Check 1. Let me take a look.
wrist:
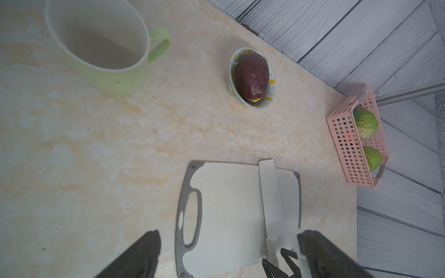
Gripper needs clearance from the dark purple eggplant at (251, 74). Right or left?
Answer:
left
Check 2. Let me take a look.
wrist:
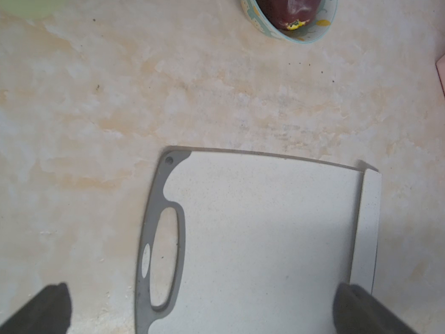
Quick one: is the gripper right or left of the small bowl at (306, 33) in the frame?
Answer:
left
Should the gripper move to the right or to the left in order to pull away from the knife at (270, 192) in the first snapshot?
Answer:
left
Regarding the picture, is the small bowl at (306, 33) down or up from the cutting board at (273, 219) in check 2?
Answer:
up
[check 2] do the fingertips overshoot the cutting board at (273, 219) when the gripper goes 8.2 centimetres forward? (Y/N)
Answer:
N
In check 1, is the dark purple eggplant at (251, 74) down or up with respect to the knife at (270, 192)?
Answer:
up
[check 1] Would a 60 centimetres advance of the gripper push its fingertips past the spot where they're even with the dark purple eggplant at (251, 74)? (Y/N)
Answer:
Y
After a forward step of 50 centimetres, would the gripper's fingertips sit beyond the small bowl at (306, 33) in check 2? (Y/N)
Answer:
Y
